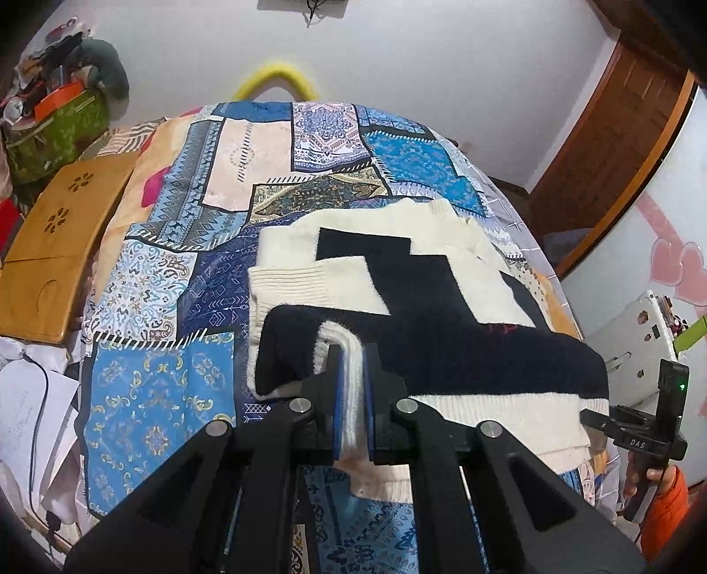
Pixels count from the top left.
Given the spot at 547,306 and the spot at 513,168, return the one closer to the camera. the spot at 547,306
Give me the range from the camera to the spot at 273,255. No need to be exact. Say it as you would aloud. twenty-six centimetres
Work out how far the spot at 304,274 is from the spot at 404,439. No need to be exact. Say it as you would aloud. twenty centimetres
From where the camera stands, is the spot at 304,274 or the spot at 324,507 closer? the spot at 324,507
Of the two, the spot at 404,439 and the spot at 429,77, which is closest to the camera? the spot at 404,439
